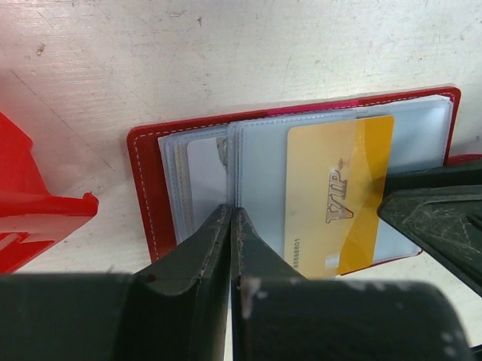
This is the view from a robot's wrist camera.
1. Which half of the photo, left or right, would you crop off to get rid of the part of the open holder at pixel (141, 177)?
left
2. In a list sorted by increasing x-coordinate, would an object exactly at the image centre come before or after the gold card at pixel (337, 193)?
before
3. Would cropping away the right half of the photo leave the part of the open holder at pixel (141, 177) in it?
yes
